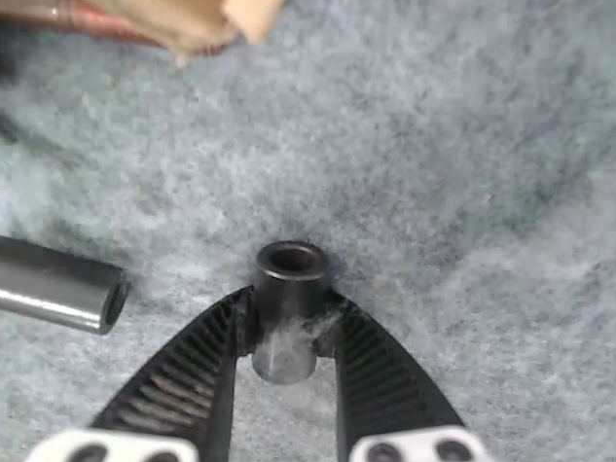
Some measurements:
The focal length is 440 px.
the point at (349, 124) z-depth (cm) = 9.9
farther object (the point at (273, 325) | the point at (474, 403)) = point at (474, 403)
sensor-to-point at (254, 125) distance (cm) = 10.1
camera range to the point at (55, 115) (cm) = 10.2
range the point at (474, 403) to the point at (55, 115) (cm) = 13.9
